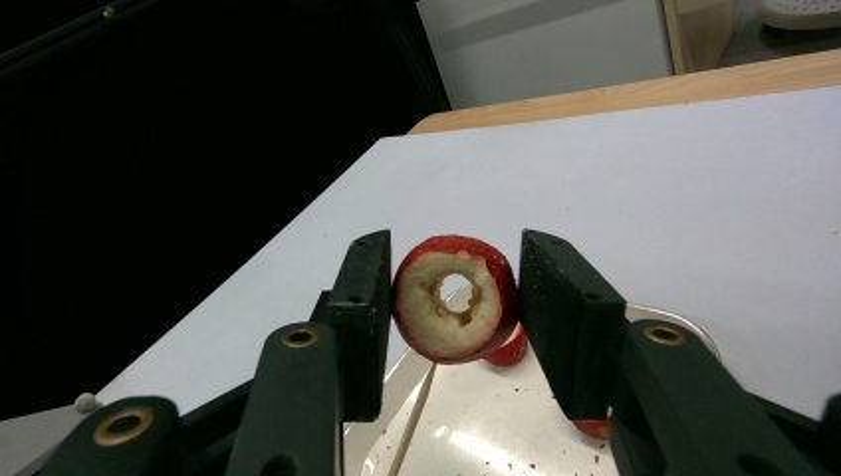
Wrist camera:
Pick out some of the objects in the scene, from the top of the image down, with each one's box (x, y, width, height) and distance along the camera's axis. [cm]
- white tray: [345, 303, 375, 173]; 21.9 cm
- wooden stick: [389, 363, 47, 113]; 24.6 cm

